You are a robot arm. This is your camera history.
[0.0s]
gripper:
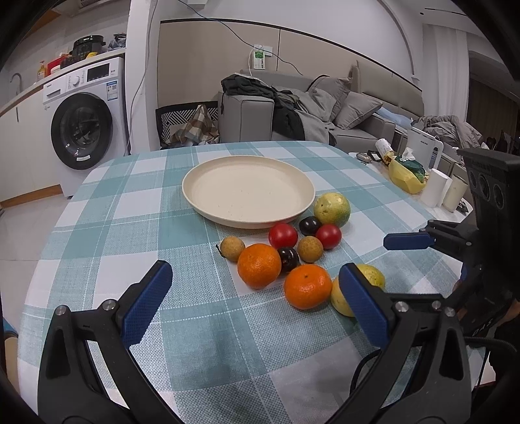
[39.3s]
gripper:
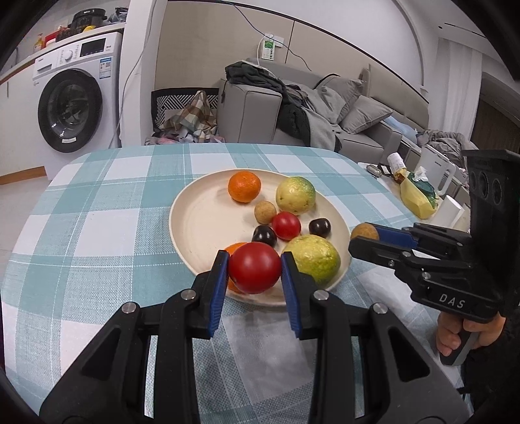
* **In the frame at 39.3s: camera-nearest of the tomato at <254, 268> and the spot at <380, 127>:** the tomato at <254, 268>
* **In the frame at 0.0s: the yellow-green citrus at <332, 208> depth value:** 8.9 inches
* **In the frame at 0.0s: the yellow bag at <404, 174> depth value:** 21.4 inches
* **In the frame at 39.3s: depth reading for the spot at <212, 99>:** 54.3 inches
